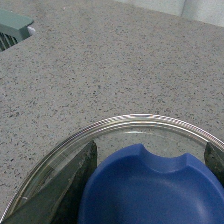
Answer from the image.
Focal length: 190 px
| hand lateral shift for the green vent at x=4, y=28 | 19.8 cm to the left. |
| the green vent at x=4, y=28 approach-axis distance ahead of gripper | 22.0 cm. |
